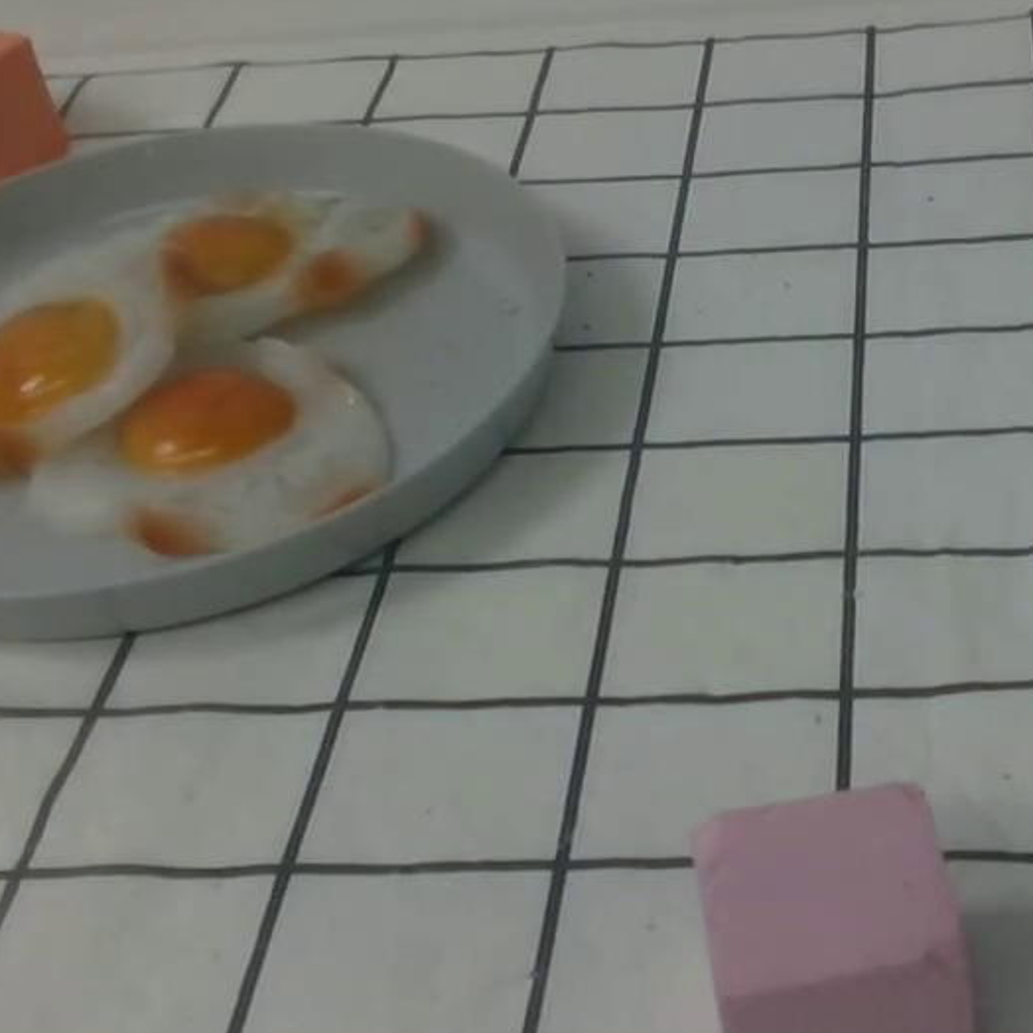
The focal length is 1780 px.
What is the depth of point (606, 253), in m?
0.449
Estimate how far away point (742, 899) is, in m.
0.248
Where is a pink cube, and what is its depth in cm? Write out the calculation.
Position in the image: (828, 895)
Edges: (715, 980), (961, 936)
Apparent size = √((961 - 715)² + (980 - 936)²) = 250 px
Real size ≈ 3.3 cm
Depth = focal length · real size / apparent size = 1780 · 3.3 / 250 = 23.5 cm
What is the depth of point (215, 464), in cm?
37.9
